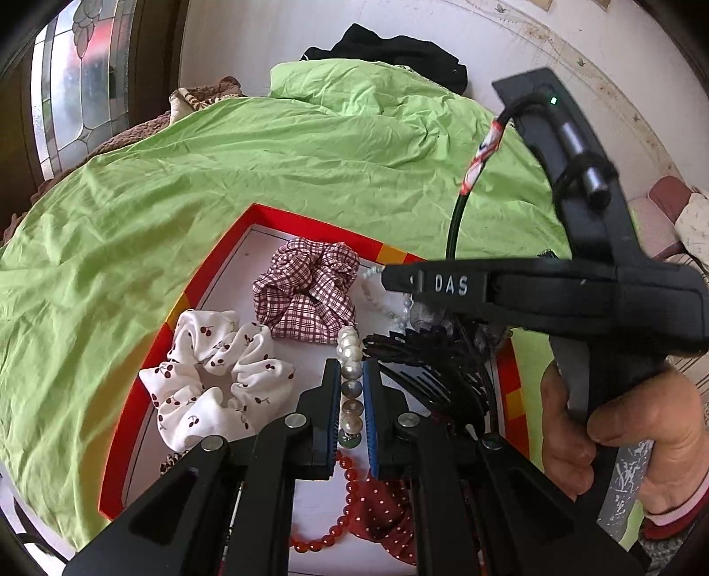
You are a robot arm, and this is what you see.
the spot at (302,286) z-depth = 18.9 cm
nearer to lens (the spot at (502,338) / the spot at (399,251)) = the spot at (502,338)
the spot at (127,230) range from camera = 17.7 cm
